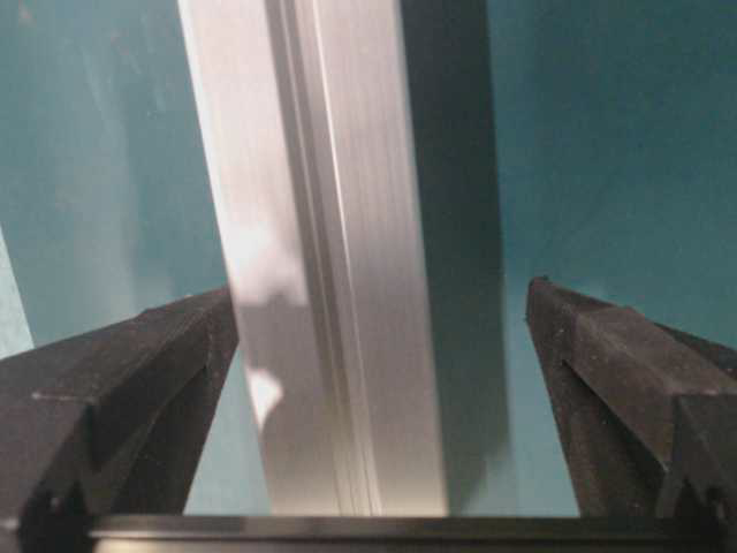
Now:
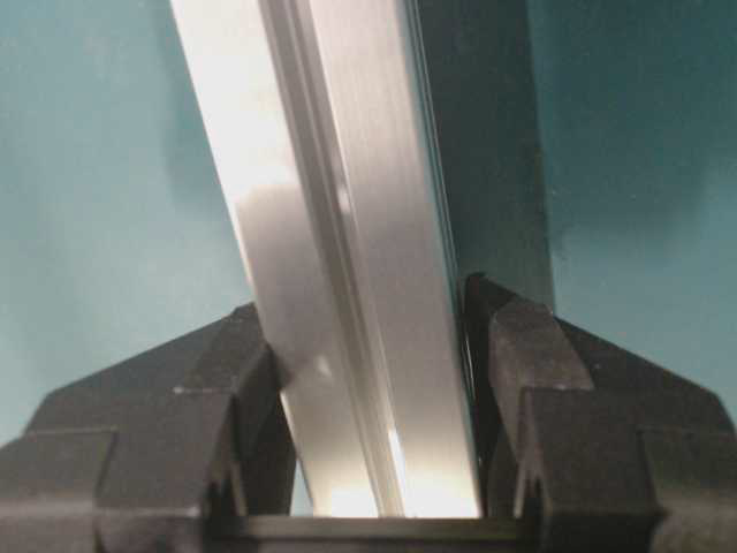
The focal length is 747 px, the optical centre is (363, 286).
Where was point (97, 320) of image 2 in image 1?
out of view
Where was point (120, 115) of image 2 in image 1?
out of view
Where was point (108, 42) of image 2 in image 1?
out of view
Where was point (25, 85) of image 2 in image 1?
out of view
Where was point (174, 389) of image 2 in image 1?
on the gripper
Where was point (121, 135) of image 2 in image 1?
out of view
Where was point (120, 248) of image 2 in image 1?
out of view
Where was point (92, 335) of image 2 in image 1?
out of view
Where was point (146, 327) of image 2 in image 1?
out of view
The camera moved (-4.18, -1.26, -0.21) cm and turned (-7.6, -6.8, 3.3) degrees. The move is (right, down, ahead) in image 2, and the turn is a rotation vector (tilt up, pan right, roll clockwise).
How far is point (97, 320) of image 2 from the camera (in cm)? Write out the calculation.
In image 1: out of view, so can't triangulate
Depth by eye ≈ 19.0 cm
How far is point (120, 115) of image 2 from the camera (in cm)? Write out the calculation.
In image 1: out of view, so can't triangulate
Depth by eye ≈ 16.5 cm
